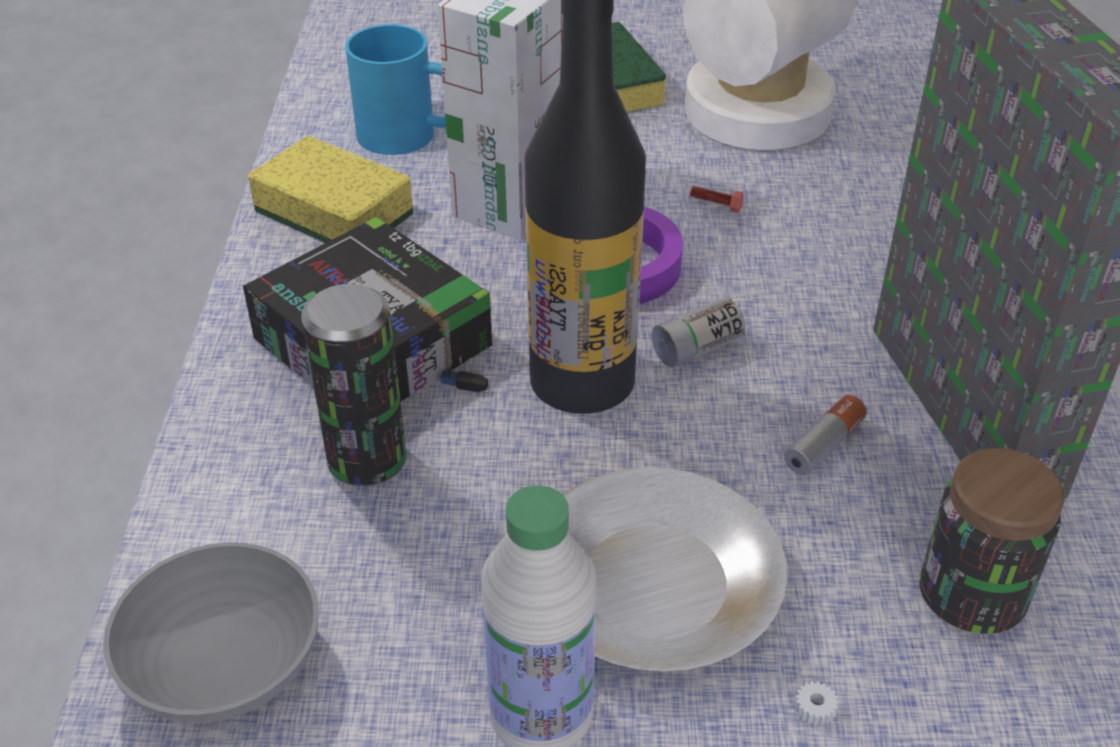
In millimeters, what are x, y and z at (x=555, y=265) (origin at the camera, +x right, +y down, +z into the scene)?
(-3, -69, 826)

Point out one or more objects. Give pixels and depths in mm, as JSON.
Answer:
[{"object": "sponge", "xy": [328, 190], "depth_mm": 1045}, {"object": "bowl", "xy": [212, 631], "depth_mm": 765}]

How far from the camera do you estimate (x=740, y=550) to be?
802 millimetres

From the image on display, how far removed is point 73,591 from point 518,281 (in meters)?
0.870

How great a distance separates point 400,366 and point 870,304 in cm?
36.5

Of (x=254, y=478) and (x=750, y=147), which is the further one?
(x=750, y=147)

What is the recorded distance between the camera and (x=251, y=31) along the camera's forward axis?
2648mm

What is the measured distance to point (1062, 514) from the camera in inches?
32.97

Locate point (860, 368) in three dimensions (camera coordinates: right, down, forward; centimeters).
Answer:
(21.8, -0.3, 94.2)

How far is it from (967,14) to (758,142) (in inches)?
15.04

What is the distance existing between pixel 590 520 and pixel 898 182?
0.479 meters

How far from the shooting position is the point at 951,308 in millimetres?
848

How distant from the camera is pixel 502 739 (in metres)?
0.714

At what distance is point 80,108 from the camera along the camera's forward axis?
7.968ft

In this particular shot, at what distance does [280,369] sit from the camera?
3.091 feet

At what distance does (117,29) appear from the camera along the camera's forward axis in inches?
104.61

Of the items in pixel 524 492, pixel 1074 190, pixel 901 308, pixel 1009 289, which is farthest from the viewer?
pixel 901 308

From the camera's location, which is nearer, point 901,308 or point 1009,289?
point 1009,289
